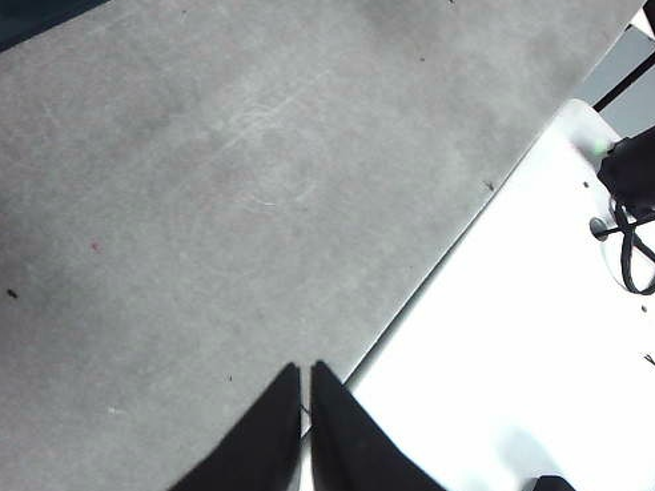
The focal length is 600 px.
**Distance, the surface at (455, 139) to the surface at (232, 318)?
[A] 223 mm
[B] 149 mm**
[A] 223 mm

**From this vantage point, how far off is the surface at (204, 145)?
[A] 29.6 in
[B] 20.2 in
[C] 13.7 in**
[C] 13.7 in

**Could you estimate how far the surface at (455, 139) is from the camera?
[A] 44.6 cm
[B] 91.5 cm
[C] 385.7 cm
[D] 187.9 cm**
[A] 44.6 cm

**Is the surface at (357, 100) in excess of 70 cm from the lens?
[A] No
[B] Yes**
[A] No

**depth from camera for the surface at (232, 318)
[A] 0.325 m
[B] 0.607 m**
[A] 0.325 m

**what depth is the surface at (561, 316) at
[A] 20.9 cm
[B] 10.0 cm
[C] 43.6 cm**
[C] 43.6 cm

